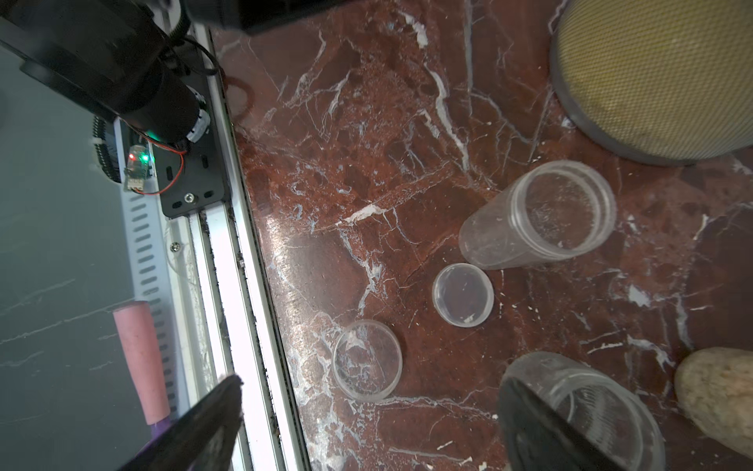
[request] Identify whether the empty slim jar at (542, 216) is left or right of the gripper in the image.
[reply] Right, as far as I can tell.
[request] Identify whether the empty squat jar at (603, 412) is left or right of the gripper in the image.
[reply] Right, as far as I can tell.
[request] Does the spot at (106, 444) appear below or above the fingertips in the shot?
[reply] The spot at (106, 444) appears below the fingertips in the shot.
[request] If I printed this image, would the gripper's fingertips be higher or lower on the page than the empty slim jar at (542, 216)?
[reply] In the image, the gripper's fingertips appear lower than the empty slim jar at (542, 216).
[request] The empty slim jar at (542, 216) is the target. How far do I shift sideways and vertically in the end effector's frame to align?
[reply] The alignment correction needed for the empty slim jar at (542, 216) in the gripper's frame is 0.102 m to the right and 0.029 m up.
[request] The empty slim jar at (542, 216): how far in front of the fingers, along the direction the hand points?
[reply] The empty slim jar at (542, 216) is 0.083 m ahead.
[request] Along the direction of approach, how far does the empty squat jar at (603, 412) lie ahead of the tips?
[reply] Roughly 0.069 m ahead of the tips.
